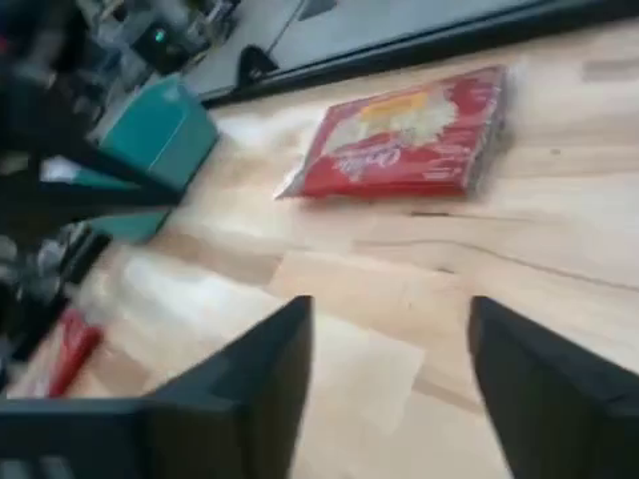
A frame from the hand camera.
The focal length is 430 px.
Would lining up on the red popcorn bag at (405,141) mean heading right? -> Yes
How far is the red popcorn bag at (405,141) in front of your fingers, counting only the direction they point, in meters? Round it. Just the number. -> 0.20
